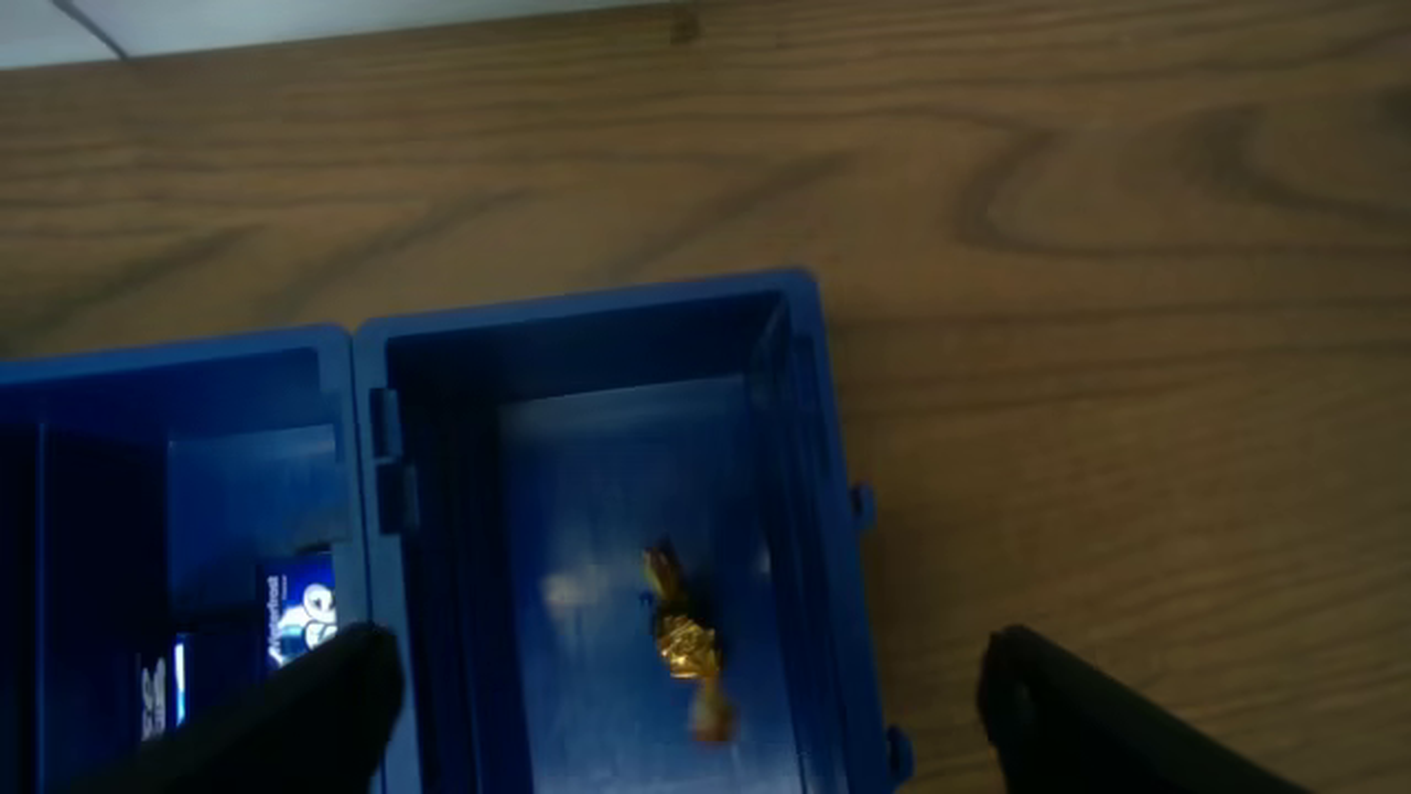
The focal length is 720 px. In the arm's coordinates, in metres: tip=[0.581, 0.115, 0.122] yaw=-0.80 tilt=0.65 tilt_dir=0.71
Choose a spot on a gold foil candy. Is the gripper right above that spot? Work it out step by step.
Gold foil candy: at (677, 640)
Spot straight below the gripper: (686, 562)
Error right in the image ≈ -0.003 m
Error up in the image ≈ -0.021 m
Image right, in the arm's axes = (cos(yaw), sin(yaw)) = (cos(-0.80), sin(-0.80)) = (0.697, -0.717)
Image up, in the arm's axes = (-sin(yaw), cos(yaw)) = (0.717, 0.697)
Move = error right × image right + error up × image up = -0.003 × (0.697, -0.717) + (-0.021) × (0.717, 0.697) = (-0.017, -0.012) m
Goal = tip + move = (0.581, 0.115) + (-0.017, -0.012) = (0.564, 0.103) m
Length of the move = √((-0.017)² + (-0.012)²) = 0.021 m
Lined up (within 0.02 m)? 0.021 ≥ 0.02, so no
